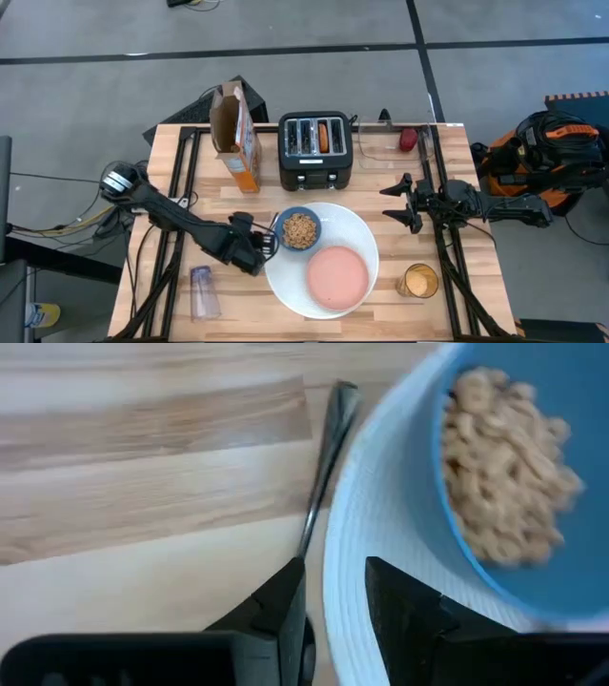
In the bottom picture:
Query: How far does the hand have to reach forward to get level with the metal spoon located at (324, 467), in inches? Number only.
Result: 3.7
